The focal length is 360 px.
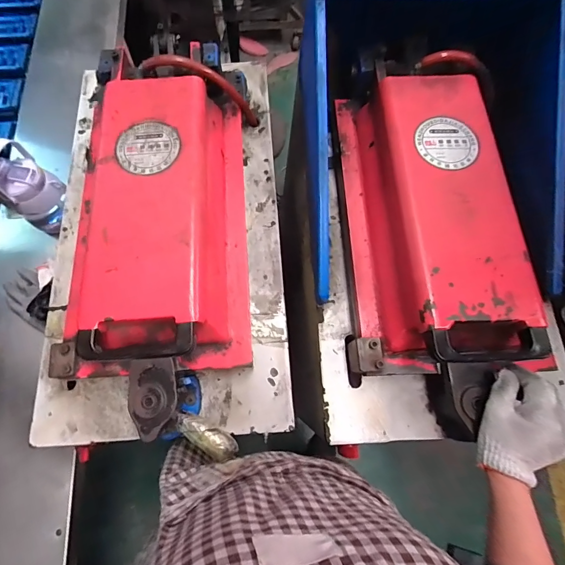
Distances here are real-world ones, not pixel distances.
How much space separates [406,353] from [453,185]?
0.264 m

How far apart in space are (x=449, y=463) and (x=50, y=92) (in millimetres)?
1803

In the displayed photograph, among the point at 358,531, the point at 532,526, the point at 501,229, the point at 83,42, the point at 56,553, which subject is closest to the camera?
the point at 358,531

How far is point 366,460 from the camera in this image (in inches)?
61.16

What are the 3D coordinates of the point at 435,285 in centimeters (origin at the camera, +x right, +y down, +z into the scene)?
(20.9, 0.2, 50.9)

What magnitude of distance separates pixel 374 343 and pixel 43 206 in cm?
69.5

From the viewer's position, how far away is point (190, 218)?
0.512m

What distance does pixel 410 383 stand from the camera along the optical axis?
0.591 metres

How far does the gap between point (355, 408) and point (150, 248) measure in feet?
1.277

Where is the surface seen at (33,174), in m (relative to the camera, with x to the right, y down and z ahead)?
(-0.476, -0.207, 0.658)

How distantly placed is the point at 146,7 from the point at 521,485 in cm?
171.9

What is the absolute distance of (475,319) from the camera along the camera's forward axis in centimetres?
49.4

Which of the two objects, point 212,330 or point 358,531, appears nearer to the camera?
point 358,531

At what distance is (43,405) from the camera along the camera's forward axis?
556 mm

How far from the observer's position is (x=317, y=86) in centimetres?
56.6

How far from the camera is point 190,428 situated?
0.491 m

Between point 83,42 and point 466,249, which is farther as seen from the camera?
point 83,42

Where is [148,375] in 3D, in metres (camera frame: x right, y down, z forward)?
(-0.188, 0.128, 0.508)

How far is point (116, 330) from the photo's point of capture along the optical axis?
50.8 cm

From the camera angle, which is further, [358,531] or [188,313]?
[188,313]

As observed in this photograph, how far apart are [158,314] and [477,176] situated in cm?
49.9

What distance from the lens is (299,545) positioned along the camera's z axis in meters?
0.277

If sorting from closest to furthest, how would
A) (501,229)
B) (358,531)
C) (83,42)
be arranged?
(358,531) < (501,229) < (83,42)
